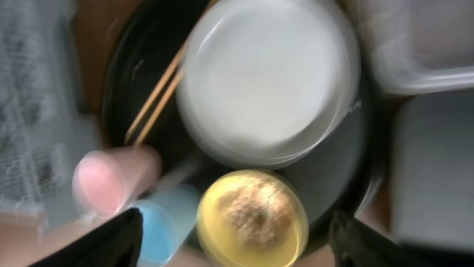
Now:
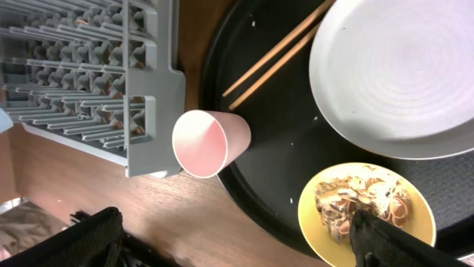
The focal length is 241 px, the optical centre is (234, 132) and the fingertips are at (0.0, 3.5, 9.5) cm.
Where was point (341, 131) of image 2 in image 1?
[224, 152]
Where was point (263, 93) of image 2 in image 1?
[160, 124]
